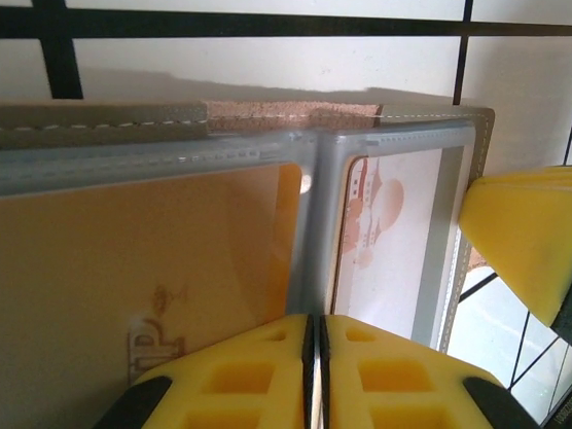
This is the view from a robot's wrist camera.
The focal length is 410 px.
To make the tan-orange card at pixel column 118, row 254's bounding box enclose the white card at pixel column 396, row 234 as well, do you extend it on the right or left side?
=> right
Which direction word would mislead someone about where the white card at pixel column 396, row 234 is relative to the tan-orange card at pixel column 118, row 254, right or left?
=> left
